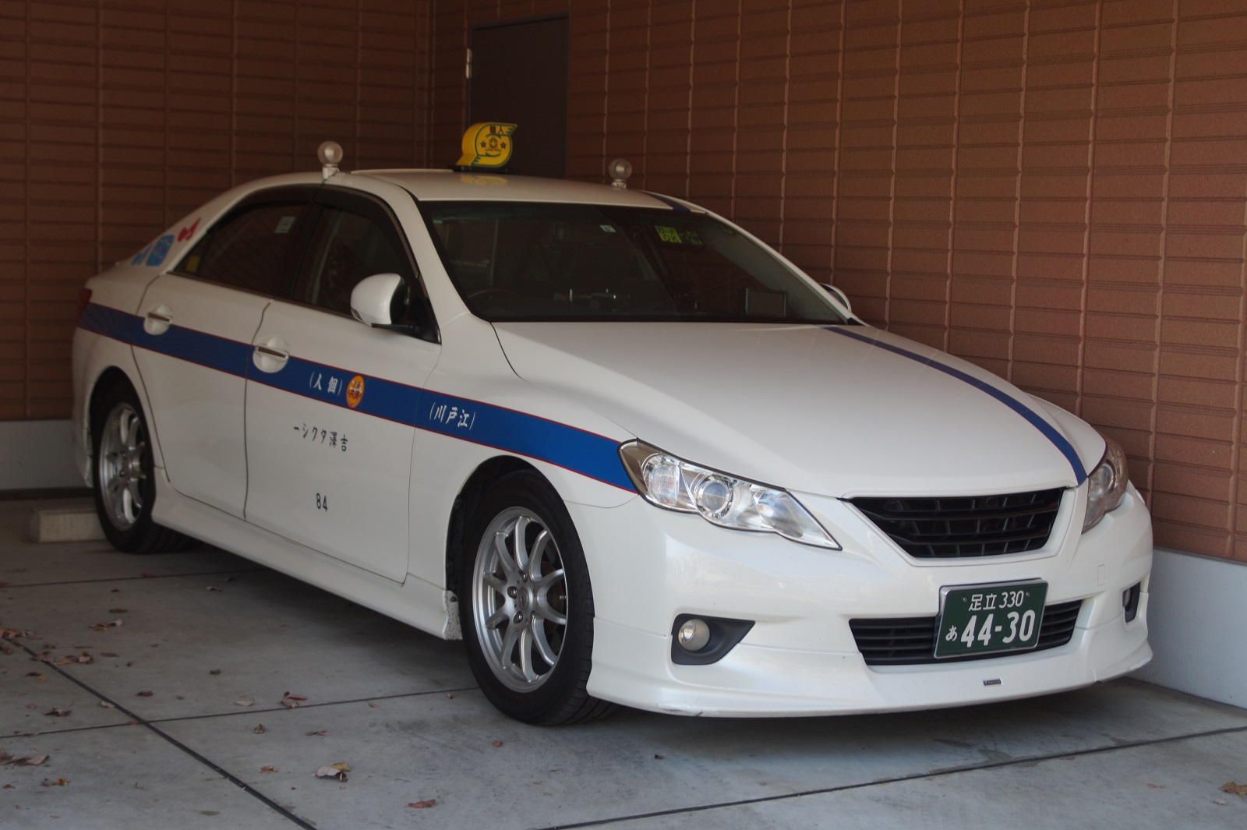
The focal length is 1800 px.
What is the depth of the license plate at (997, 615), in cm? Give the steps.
Edge pixels: (938, 623), (1042, 615)
Actual size ≈ 24.6 cm
Size in pixels = √((1042 − 938)² + (623 − 615)²) = 104 px
Depth = focal length × actual size / size in pixels = 1800 × 24.6 / 104 = 425.8 cm
